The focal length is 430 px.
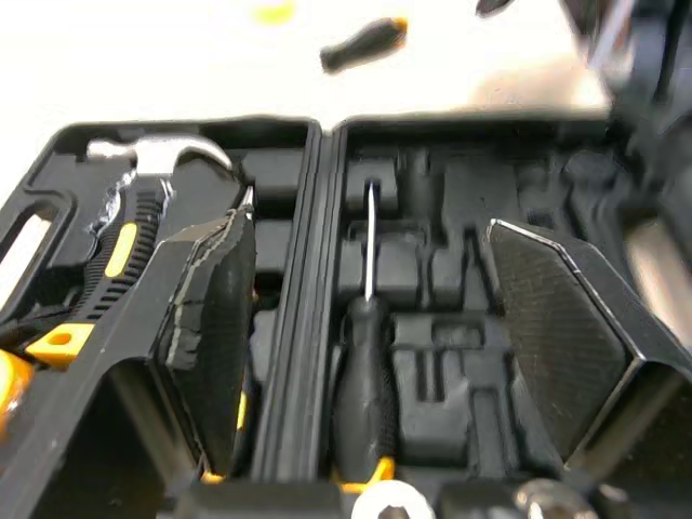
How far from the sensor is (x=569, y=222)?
0.208 metres

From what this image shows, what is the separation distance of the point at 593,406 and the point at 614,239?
0.528ft

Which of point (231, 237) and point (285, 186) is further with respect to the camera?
point (285, 186)

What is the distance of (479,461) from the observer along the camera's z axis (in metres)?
0.151

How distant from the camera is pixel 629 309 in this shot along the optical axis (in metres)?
0.061

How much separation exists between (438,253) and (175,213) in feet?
0.446

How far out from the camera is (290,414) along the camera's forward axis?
153 mm

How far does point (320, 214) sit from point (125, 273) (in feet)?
0.314

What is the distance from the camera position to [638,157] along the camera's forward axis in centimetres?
21.9

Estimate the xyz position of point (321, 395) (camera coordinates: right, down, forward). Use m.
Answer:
(-0.008, 0.051, 0.158)

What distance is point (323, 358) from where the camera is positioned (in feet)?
0.545

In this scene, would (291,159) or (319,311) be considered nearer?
(319,311)

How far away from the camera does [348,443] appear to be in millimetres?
151

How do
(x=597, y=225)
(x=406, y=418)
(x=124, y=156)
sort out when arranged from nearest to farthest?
(x=406, y=418)
(x=597, y=225)
(x=124, y=156)

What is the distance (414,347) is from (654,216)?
0.466 feet

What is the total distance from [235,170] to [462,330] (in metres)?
0.149

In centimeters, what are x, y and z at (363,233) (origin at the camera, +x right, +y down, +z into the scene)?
(1.0, -1.3, 21.3)

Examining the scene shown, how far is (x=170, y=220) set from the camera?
22.0 centimetres

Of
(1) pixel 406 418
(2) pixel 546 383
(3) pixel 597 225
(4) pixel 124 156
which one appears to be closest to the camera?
(2) pixel 546 383

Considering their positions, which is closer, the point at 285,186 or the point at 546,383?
the point at 546,383

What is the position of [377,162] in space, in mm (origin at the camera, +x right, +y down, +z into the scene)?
(19, -53, 234)

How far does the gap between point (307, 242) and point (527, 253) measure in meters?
0.131

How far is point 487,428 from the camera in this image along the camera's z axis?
0.513 ft
